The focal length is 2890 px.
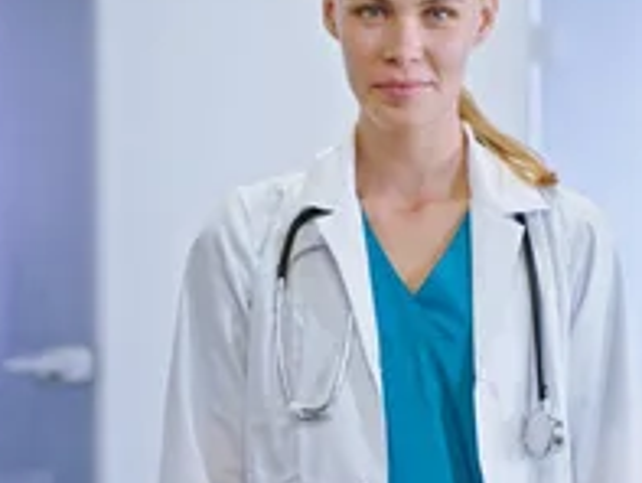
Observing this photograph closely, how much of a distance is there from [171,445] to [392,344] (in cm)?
19

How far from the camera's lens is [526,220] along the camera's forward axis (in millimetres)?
2235

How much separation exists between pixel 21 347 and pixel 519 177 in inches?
160

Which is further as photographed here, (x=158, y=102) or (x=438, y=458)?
(x=158, y=102)

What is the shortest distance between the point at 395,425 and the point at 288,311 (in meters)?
0.12

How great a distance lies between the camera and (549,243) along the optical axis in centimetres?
223

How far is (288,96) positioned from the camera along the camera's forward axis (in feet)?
20.4

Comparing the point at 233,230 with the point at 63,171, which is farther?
the point at 63,171

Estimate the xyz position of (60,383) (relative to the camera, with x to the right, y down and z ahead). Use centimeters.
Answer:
(-56, 31, 625)

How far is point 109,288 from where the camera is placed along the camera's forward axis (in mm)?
6224

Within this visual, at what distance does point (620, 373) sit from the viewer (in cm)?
223

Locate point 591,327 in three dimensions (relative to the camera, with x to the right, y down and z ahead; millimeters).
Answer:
(210, 67, 2241)

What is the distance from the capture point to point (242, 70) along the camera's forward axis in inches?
245

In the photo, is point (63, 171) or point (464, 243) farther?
point (63, 171)

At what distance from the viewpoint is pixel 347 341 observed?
2.19 m

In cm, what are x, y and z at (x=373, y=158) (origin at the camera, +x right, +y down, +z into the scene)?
(4, -7, 227)

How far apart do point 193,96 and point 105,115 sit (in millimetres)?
193

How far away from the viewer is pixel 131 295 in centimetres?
623

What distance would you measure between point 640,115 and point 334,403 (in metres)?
4.08

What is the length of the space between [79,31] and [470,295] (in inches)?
161

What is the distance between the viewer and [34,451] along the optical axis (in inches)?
246
